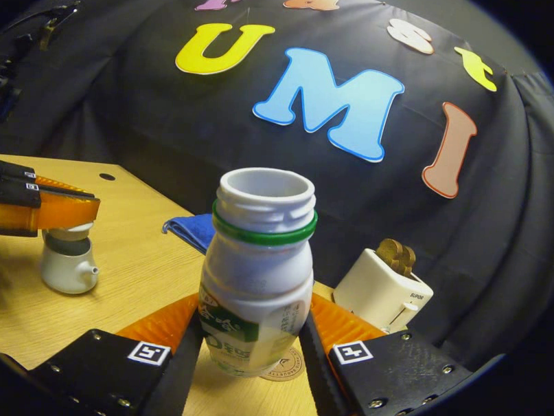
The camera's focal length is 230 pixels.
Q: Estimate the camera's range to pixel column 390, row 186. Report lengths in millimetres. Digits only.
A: 506
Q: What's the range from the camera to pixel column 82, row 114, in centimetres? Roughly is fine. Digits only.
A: 67
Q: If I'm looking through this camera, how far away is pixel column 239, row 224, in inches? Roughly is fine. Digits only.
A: 3
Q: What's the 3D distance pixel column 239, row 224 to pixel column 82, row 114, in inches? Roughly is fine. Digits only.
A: 49
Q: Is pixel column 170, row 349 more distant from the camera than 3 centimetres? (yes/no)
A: Yes
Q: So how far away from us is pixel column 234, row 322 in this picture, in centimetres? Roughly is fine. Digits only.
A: 8
